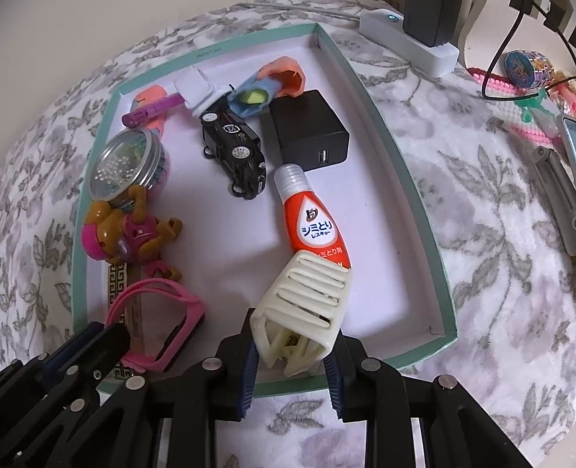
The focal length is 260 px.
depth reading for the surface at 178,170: 7.3 in
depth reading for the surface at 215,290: 5.9 in
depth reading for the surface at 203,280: 6.0 in
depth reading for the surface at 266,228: 6.3 in
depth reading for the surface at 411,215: 5.4 in
